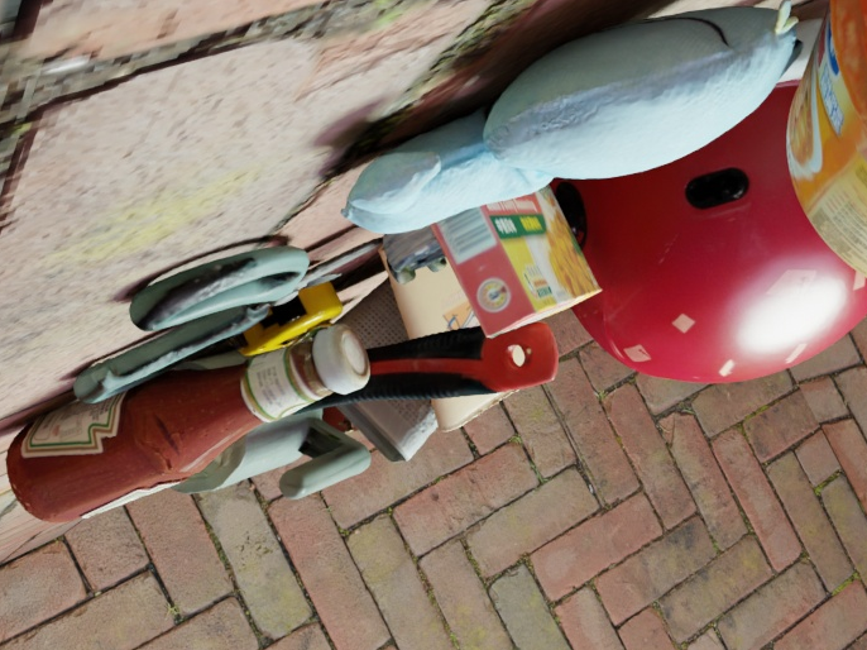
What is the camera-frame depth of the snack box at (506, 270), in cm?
54.0
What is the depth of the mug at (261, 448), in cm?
71.9
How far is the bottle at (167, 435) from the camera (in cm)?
60.9
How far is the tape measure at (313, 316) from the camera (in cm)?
65.0
